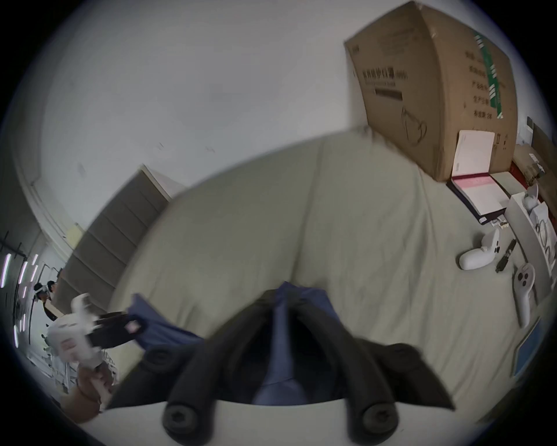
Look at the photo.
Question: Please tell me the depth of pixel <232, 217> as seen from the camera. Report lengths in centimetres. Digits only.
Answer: 53.8

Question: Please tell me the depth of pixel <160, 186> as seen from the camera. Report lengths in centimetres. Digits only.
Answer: 108.9

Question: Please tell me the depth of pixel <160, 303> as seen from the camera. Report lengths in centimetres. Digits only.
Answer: 38.6

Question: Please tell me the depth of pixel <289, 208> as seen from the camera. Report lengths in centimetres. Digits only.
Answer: 45.5

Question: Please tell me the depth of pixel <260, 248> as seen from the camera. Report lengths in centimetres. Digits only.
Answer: 39.4

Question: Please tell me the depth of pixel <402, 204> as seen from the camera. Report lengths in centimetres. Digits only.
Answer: 31.5

